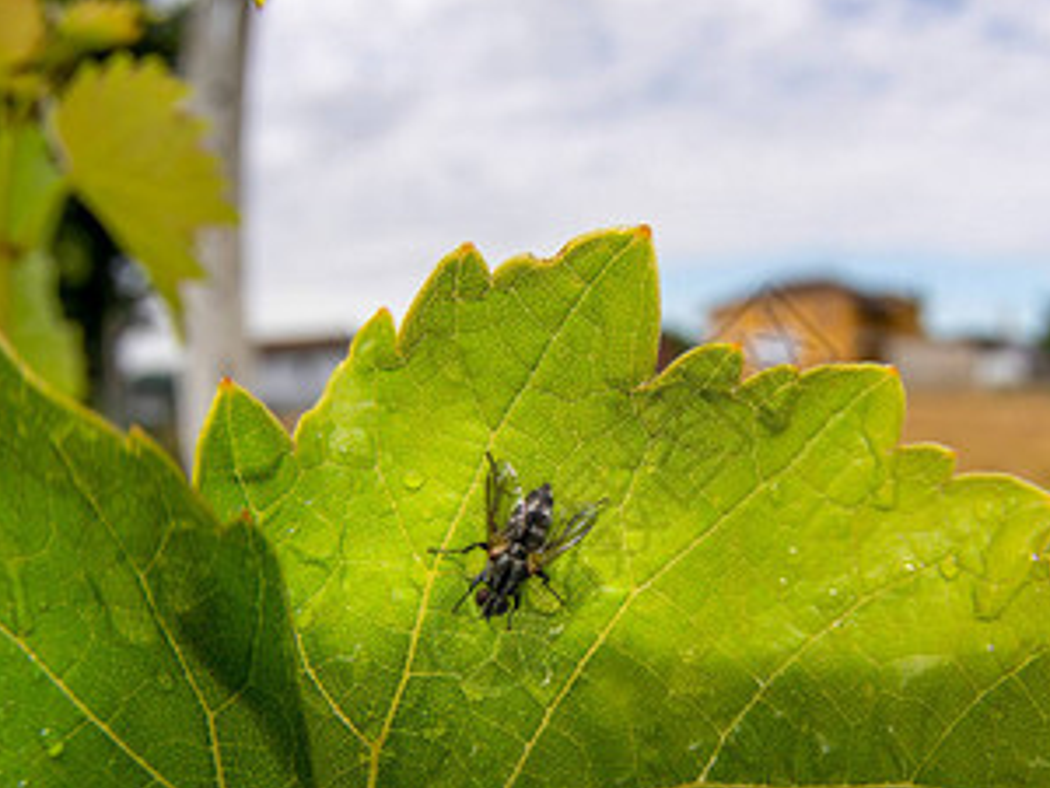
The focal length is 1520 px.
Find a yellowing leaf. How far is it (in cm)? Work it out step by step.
Position in the image: (141, 166)
Edges: (99, 64), (194, 278)
Span in pixels = √((194 - 99)² + (278 - 64)²) = 234 px
Actual span ≈ 6.5 cm
Depth = focal length · actual span / span in pixels = 1520 · 6.5 / 234 = 42.2 cm
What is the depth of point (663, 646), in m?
0.216
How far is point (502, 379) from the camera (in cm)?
21.6
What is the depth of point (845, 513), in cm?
21.7
